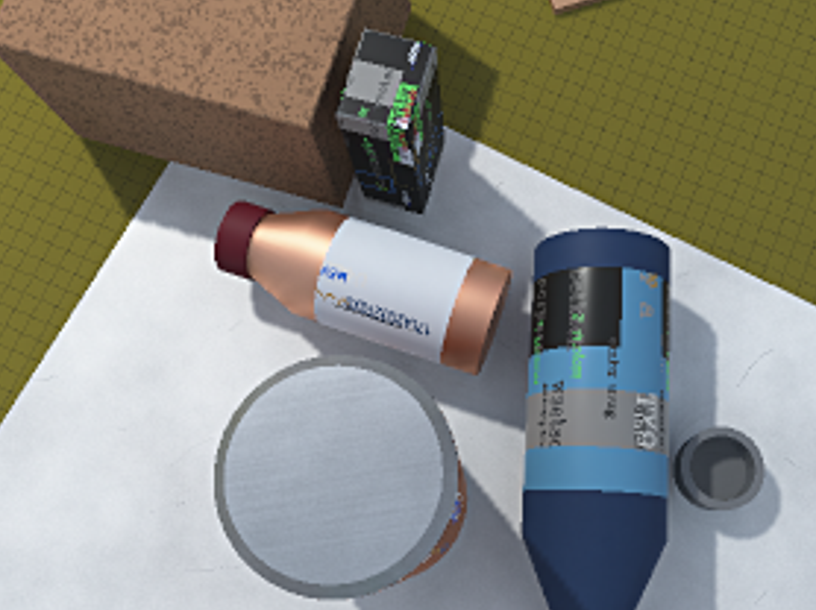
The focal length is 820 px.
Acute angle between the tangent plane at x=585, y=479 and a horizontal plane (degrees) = 15
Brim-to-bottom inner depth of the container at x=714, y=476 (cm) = 1.2
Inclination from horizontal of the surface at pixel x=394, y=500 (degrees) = 0
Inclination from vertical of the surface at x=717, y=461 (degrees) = 89
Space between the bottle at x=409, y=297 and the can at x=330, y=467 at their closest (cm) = 2.4
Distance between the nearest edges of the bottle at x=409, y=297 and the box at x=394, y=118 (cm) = 1.8
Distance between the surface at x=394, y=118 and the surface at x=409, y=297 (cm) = 6.4
